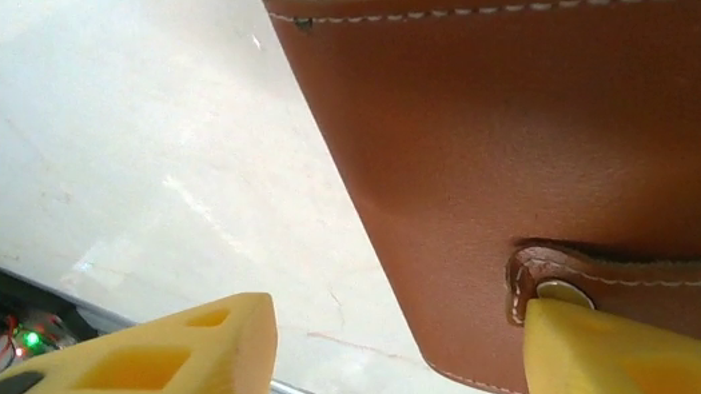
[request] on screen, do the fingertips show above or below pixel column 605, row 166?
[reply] Below.
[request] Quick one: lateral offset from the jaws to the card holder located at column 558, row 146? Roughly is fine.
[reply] Right 2 centimeters.
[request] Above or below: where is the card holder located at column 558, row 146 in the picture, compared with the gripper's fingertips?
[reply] Above.
